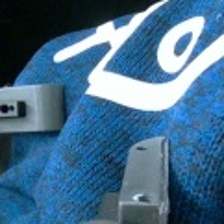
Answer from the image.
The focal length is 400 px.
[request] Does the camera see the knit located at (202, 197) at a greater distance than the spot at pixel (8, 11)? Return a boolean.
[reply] false
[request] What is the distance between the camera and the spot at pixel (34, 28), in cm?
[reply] About 98.1 cm.
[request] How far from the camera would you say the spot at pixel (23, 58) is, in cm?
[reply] Approximately 99.2 cm.
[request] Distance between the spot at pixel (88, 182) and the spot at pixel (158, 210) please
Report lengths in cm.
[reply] Roughly 5.4 cm in a straight line.
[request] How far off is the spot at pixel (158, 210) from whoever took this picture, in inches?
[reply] The depth is 2.5 in.
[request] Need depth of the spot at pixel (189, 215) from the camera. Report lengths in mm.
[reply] Maybe 79 mm.
